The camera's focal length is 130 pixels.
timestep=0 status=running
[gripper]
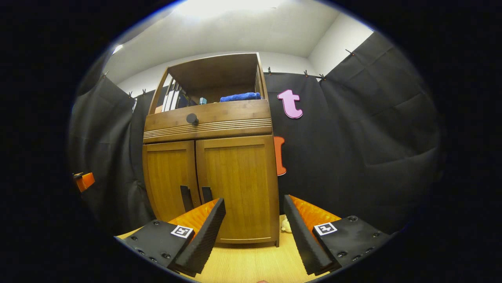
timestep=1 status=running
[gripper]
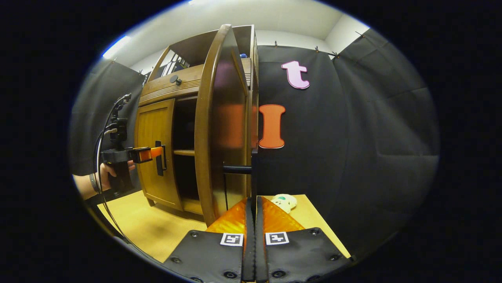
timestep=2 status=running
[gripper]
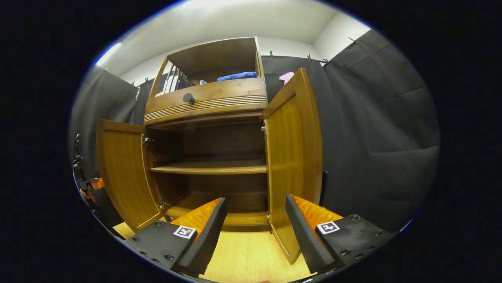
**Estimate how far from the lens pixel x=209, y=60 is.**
about 56.5 cm

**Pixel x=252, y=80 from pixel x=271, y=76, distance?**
about 66.2 cm

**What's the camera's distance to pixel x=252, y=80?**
about 39.2 cm

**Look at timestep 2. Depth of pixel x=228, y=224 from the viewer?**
about 41.6 cm

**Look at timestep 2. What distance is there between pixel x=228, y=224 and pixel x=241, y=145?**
about 44.1 cm

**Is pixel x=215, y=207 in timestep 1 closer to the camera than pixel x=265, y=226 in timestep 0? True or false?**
true

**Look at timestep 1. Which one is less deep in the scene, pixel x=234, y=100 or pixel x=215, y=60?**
pixel x=215, y=60

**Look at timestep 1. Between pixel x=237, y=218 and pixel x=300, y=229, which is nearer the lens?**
pixel x=300, y=229

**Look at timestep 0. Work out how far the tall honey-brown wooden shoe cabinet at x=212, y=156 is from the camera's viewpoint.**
about 45.5 cm

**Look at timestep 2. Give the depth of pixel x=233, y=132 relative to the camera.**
about 65.7 cm

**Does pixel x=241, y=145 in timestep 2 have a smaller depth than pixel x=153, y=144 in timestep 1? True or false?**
false

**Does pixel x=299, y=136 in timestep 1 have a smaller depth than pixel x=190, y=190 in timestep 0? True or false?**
false

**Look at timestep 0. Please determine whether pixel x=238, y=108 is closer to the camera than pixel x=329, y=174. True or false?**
true

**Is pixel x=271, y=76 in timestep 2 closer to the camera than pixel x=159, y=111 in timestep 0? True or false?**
false

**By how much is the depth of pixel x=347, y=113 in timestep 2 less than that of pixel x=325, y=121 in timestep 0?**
19.5 cm

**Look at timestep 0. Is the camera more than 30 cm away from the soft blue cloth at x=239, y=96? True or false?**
true

